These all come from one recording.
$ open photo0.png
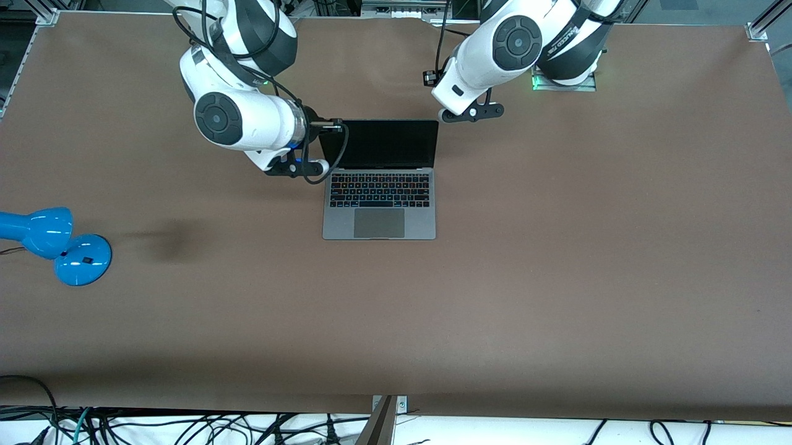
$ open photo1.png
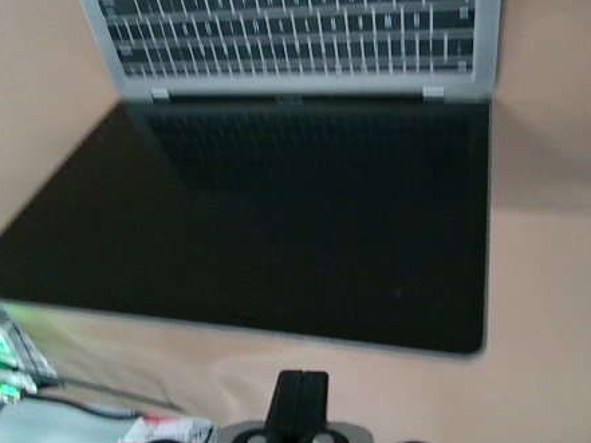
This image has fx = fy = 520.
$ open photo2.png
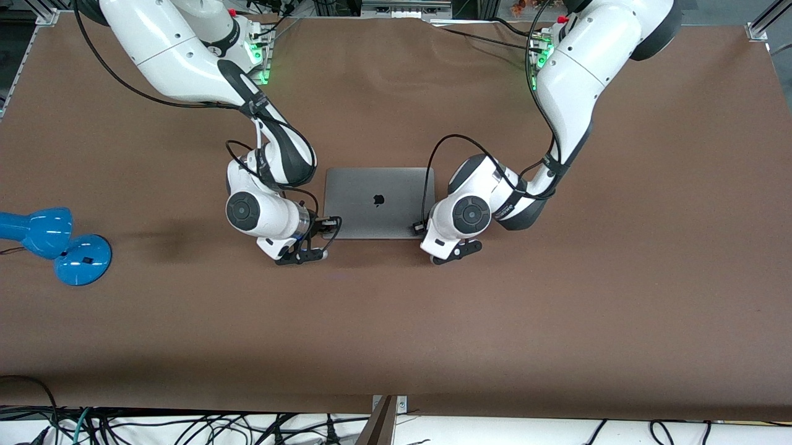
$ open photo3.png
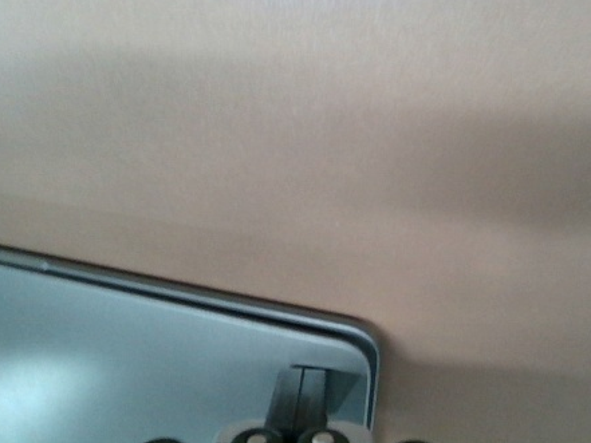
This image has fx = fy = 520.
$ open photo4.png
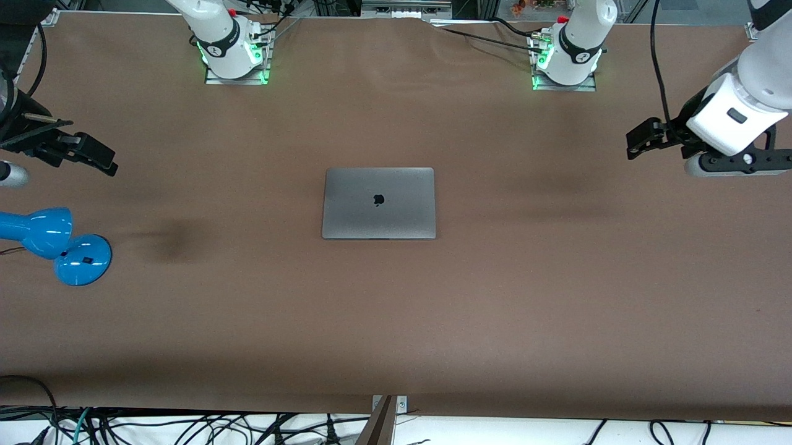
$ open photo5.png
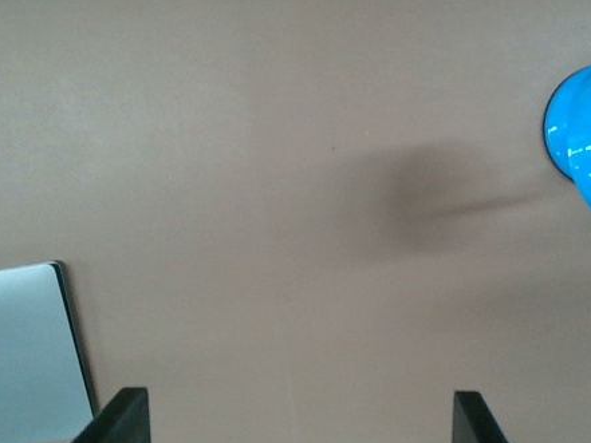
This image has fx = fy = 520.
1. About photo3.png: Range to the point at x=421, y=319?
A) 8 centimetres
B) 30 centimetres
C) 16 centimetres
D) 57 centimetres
C
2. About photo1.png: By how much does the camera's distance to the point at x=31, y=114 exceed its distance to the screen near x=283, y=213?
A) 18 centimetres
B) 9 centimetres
A
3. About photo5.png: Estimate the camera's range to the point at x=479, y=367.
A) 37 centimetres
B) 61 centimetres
B
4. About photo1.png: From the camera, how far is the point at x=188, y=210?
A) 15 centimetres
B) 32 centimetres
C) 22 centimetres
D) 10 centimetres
B
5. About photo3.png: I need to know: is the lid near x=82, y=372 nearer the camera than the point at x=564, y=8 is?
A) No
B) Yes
A
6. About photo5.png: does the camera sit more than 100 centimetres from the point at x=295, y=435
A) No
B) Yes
A
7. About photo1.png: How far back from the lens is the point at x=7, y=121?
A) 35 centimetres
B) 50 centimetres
B
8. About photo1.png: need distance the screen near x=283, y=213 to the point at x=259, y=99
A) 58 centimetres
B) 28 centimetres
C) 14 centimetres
C
